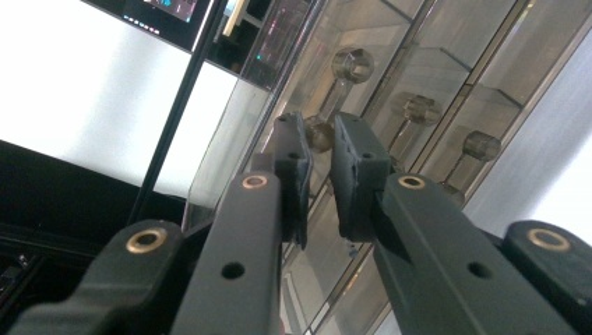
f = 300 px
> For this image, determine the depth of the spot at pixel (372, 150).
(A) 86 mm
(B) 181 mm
A
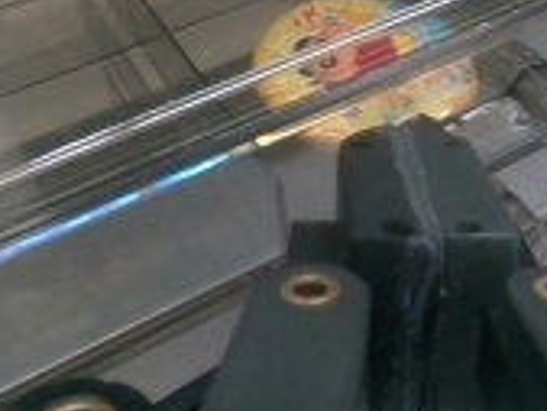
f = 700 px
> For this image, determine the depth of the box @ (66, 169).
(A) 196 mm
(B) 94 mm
B
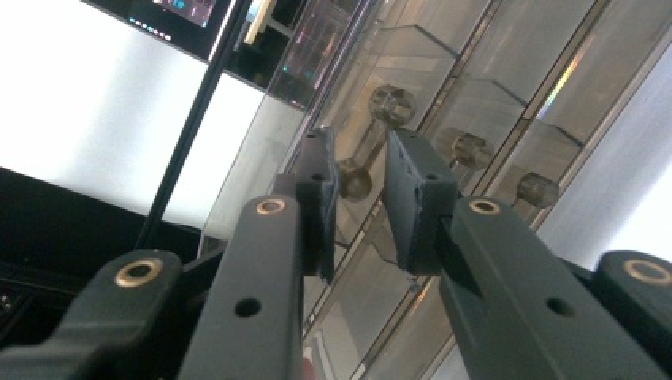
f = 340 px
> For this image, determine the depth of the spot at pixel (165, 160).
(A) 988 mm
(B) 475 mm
A
